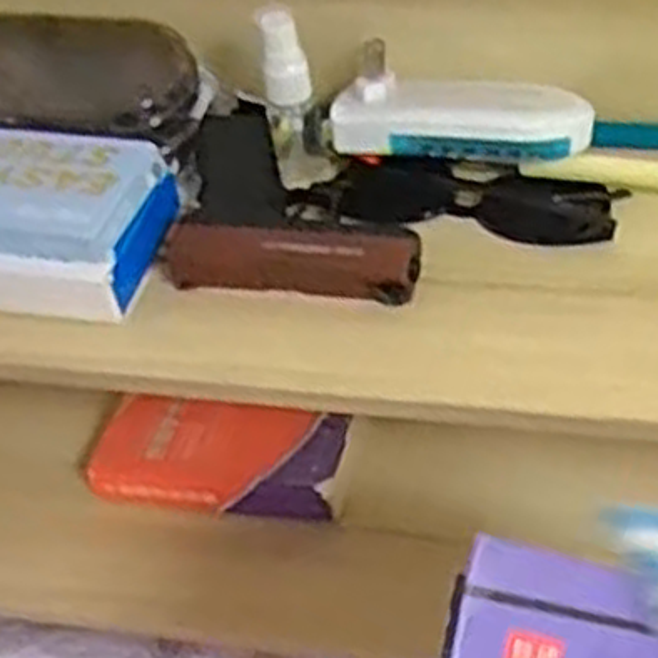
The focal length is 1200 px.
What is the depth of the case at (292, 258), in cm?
53.1
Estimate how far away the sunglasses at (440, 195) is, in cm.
55.4
